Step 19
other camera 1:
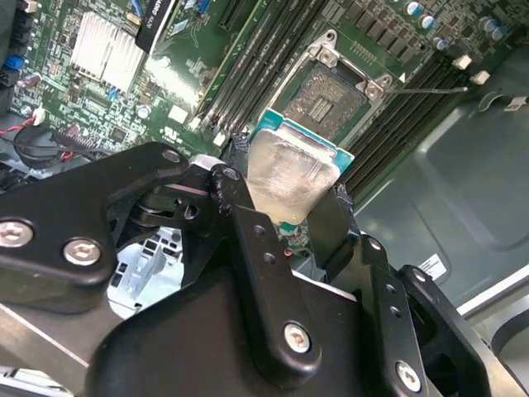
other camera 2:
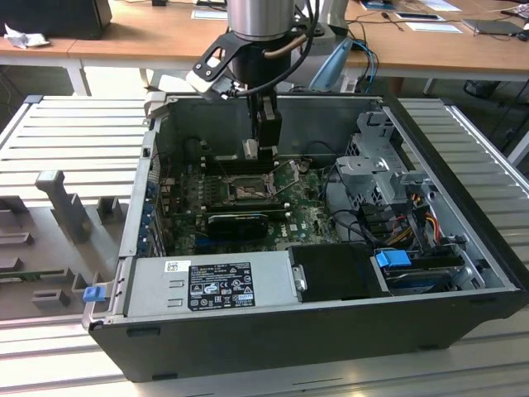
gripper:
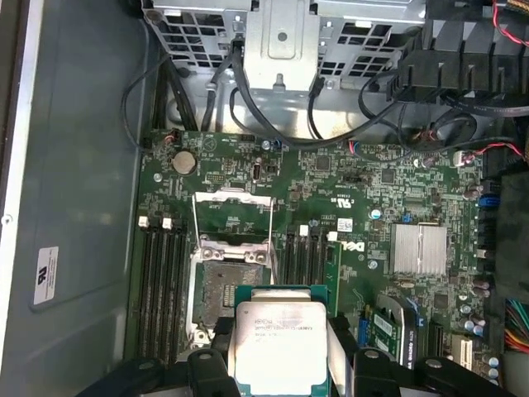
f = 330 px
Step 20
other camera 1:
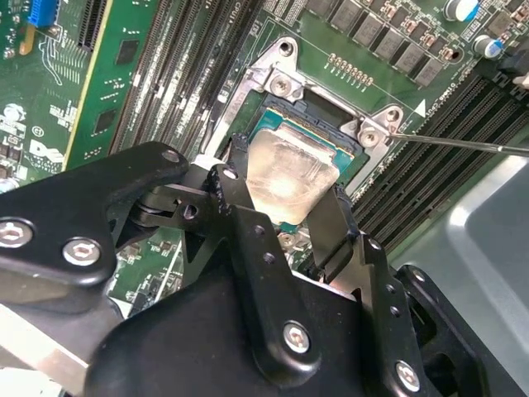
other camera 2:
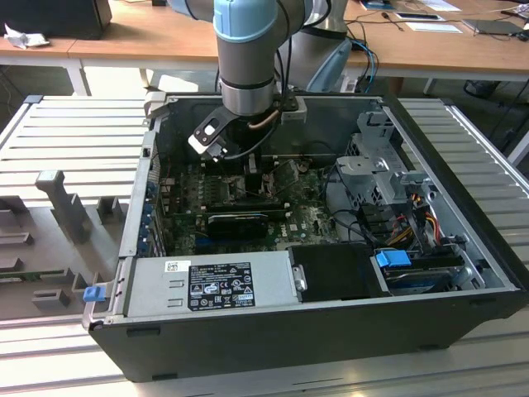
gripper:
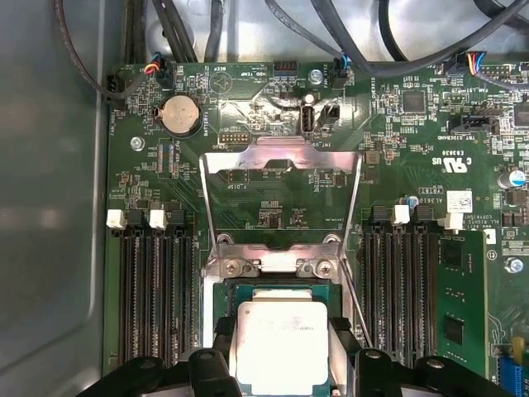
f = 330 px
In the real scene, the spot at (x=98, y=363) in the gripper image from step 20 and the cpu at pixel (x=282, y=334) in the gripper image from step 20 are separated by 3.8 in, point to point.
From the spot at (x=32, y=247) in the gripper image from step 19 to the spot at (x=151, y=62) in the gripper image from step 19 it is 7.9 in.
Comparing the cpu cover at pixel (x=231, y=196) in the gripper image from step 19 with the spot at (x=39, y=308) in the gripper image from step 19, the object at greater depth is the cpu cover at pixel (x=231, y=196) in the gripper image from step 19.
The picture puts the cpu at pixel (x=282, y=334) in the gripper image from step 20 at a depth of 6.1 in.
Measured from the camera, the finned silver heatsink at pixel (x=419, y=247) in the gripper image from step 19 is 10.9 in away.
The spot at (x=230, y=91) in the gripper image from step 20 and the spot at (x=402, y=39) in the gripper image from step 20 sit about 4.1 in from each other.
